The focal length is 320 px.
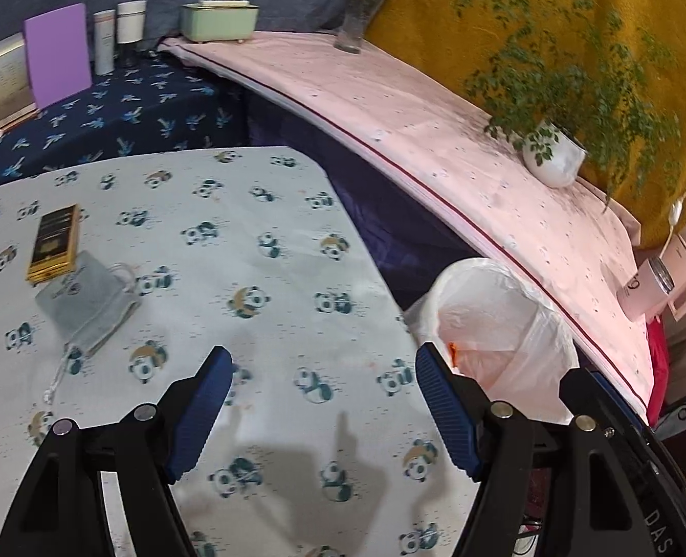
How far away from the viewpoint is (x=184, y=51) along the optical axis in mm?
569

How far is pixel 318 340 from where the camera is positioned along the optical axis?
0.265 metres

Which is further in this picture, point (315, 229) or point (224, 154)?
point (224, 154)

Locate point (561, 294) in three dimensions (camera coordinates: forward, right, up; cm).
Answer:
(36.7, 30.9, -2.6)

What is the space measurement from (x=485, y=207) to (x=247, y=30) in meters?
0.765

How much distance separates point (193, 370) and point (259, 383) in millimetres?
53

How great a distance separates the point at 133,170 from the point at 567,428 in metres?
0.452

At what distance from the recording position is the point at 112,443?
59 mm

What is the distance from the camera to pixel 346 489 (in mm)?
196

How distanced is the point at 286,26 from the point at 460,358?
3.786 ft

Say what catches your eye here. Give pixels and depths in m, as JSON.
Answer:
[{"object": "gold-and-black packet", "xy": [52, 242], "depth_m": 0.212}, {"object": "bench", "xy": [269, 249], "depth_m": 0.308}, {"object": "grey drawstring pouch", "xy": [88, 300], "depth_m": 0.209}]

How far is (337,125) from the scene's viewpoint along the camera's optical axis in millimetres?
455

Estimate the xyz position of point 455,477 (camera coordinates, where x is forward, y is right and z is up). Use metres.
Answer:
(0.219, 0.099, -0.171)

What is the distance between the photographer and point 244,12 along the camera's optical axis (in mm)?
570

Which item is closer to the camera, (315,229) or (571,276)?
(315,229)

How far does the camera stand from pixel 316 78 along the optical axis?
22.93 inches

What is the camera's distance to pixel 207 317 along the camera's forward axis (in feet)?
0.804

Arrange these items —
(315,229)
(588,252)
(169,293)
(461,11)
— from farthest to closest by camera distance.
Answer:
(461,11) > (588,252) > (315,229) > (169,293)
